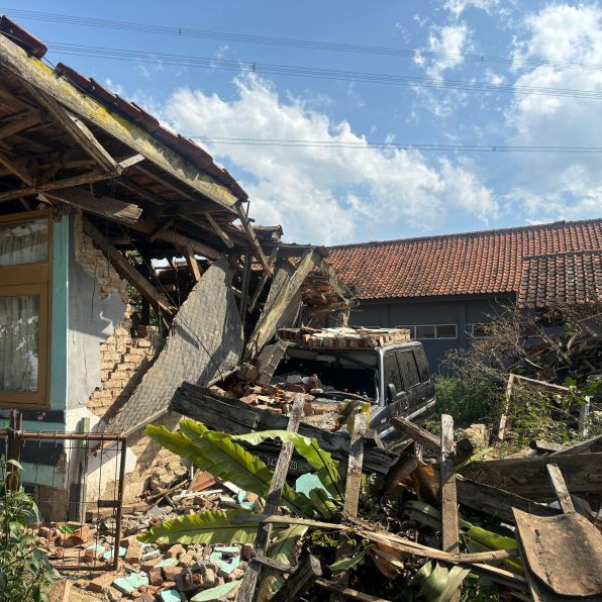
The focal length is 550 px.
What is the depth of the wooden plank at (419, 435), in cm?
381.1
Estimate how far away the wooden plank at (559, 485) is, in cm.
315.2
